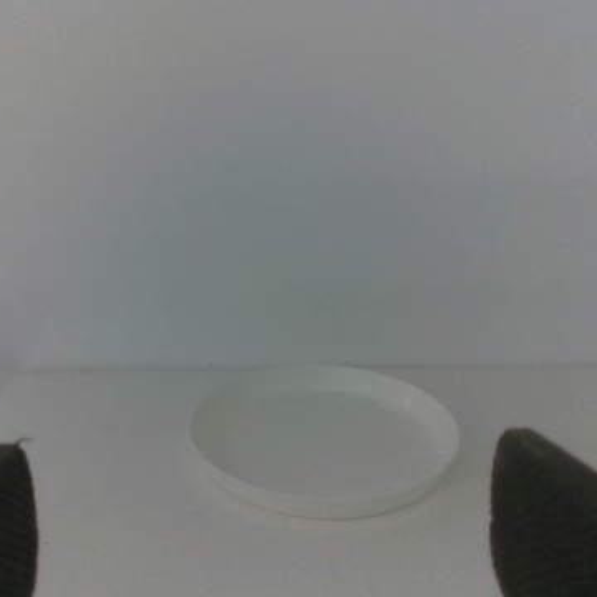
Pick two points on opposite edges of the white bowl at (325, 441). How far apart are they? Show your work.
Physical size ≈ 18.0 cm
Opposite edges: (193, 442), (458, 442)
Size in the image = 458 - 193 = 265 px
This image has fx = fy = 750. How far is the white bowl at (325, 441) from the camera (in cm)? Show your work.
Distance = focal length × physical size / size in the image = 750 × 18.0 / 265 = 50.9 cm
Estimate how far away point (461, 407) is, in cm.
58.3
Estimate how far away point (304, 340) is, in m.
0.652
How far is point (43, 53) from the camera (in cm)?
57.5
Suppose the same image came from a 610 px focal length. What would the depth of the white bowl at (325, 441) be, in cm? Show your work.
Distance = focal length × physical size / size in the image = 610 × 18.0 / 265 = 41.4 cm
